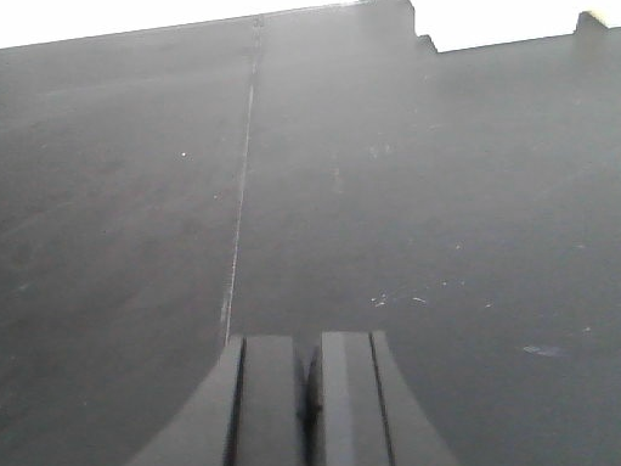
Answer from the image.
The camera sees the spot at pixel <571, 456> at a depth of 9.4 in.
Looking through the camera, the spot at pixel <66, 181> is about 18.7 in away.
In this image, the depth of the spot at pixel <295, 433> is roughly 3.5 in.
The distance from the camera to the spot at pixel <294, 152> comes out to 18.2 in.
